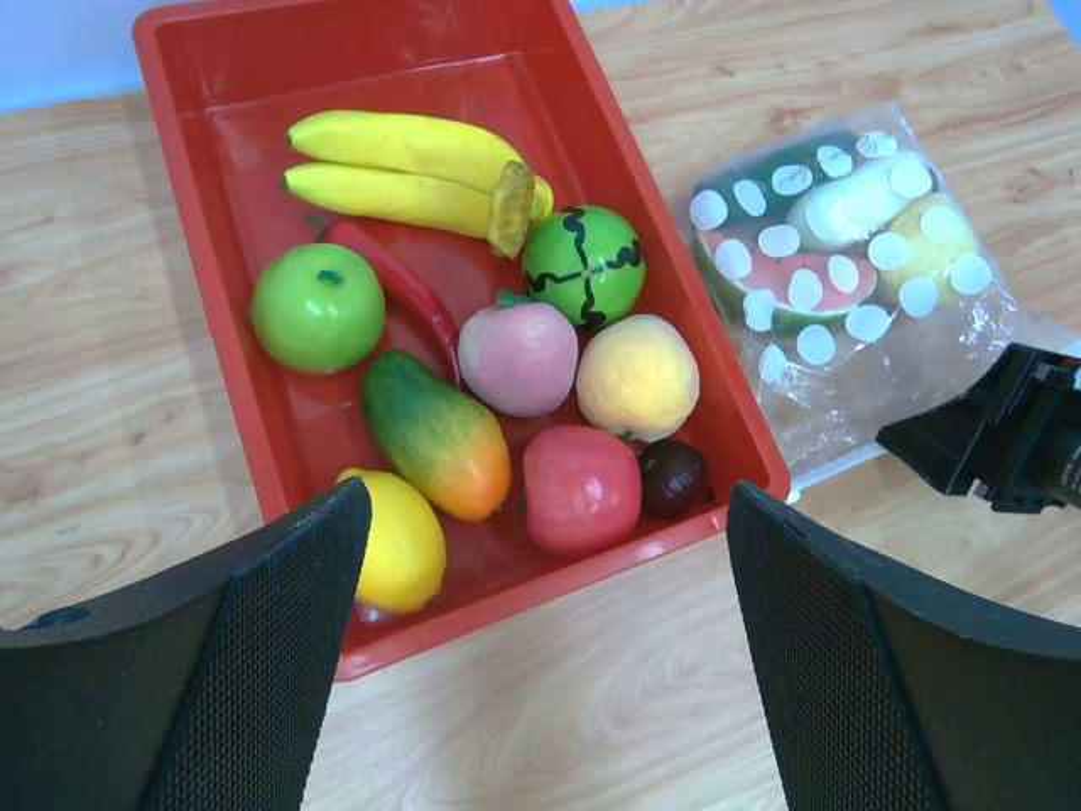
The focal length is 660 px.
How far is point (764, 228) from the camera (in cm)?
47.5
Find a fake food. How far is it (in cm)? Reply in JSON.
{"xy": [852, 198], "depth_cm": 48.8}
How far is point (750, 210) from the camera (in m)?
0.478
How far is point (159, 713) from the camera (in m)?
0.070
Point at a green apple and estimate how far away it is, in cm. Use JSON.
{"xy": [315, 306], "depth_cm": 38.3}
